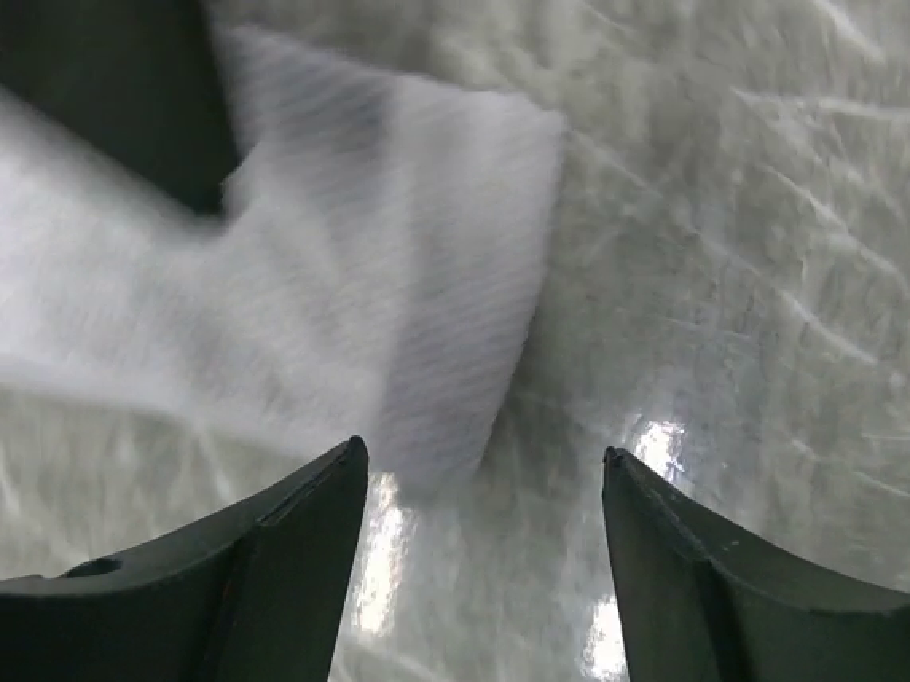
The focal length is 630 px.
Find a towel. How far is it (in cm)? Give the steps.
Position in the image: (368, 271)
Opposite edges: (211, 424), (306, 46)
Apparent span = √((306 - 211)² + (424 - 46)²) = 390 px
Physical span ≈ 12.8 cm
Distance from the camera = focal length · physical span / apparent span = 630 · 12.8 / 390 = 20.7 cm
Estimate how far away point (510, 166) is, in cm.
20.2
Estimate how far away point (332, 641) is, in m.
0.125
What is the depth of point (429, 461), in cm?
21.0
